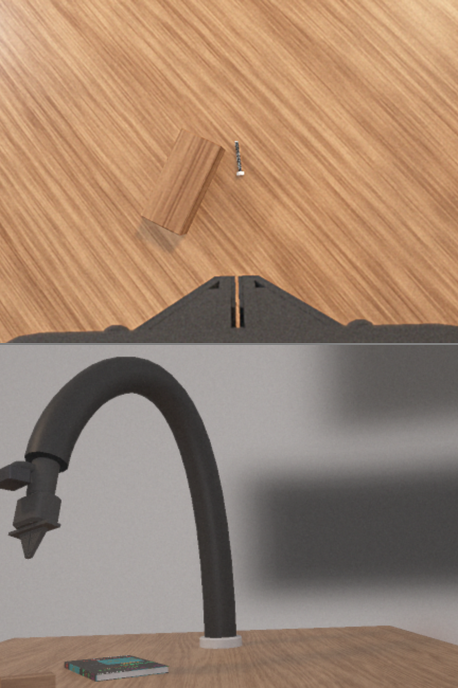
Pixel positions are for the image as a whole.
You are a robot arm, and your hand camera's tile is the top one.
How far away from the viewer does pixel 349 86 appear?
0.941ft

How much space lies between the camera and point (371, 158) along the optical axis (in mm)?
280

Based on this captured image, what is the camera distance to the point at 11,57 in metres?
0.328

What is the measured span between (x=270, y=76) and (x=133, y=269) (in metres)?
0.179

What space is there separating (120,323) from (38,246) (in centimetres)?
9.0

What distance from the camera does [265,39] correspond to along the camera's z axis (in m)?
0.299

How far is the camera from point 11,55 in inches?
12.93

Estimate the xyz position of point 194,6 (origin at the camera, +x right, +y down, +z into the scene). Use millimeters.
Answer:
(-27, -130, 309)

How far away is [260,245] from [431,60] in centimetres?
18.1

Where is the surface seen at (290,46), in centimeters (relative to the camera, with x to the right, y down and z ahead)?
(4.6, -9.5, 29.6)

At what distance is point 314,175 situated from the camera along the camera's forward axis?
0.285 m

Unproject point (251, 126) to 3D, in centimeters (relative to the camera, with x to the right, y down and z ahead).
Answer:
(1.7, -3.4, 29.4)

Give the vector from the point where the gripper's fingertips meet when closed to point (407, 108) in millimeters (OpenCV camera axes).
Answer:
(126, -76, 175)

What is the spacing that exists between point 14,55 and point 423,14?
1.059 feet

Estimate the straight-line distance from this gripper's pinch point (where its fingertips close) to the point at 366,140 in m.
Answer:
0.209

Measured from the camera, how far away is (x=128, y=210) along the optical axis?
0.991 ft

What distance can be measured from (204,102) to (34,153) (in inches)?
5.68

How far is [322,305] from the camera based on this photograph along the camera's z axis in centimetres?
27.6

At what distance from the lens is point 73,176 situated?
1.020ft

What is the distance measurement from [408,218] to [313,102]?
0.349 feet
